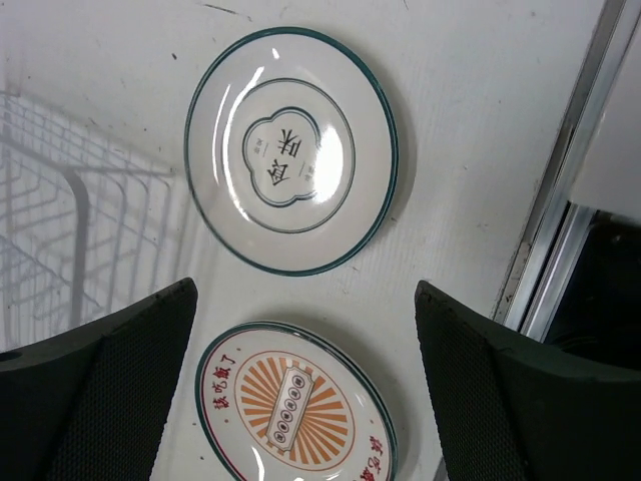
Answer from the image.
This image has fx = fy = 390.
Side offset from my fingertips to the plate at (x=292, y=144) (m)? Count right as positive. -0.016
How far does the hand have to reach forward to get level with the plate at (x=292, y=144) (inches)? 6.7
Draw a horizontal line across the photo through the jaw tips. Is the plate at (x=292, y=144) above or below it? above
